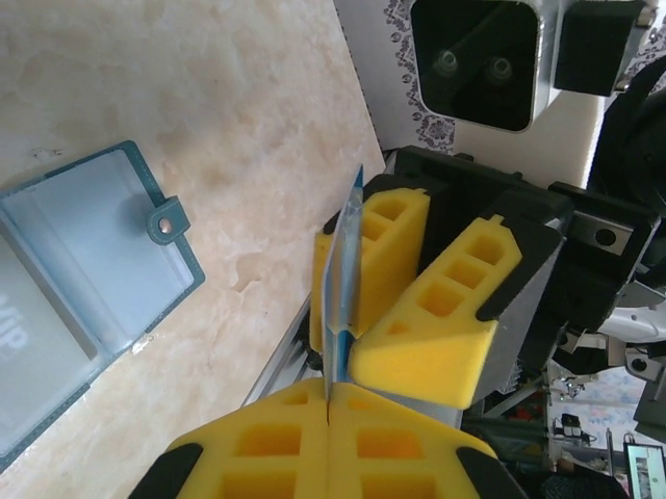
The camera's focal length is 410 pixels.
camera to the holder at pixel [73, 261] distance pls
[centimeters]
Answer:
Close to 20.7 cm.
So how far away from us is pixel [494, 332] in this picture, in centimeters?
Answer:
I'd say 10.7 cm.
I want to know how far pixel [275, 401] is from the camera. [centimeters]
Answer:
That's 7.9 cm.
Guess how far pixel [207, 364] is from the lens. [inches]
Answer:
Close to 11.5 in.
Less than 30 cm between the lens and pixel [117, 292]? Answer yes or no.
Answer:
Yes.
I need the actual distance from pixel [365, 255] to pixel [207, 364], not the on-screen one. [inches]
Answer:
I'd say 8.1 in.
